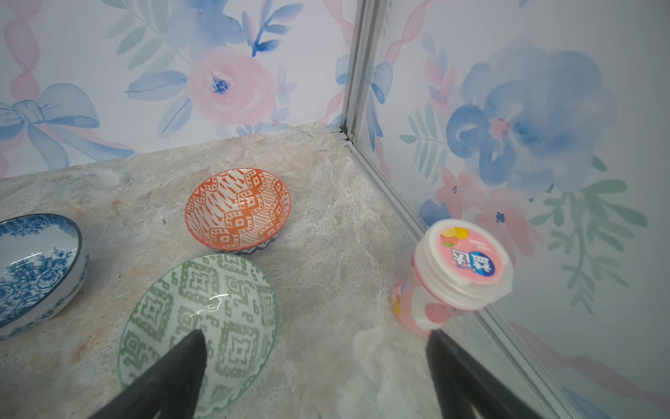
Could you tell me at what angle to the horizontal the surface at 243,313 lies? Approximately 26 degrees
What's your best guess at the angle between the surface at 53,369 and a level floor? Approximately 0 degrees
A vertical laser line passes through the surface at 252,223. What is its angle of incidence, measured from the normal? Approximately 8 degrees
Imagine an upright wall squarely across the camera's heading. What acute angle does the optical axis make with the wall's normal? Approximately 48 degrees
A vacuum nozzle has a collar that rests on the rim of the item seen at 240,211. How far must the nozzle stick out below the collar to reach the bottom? Approximately 4 centimeters
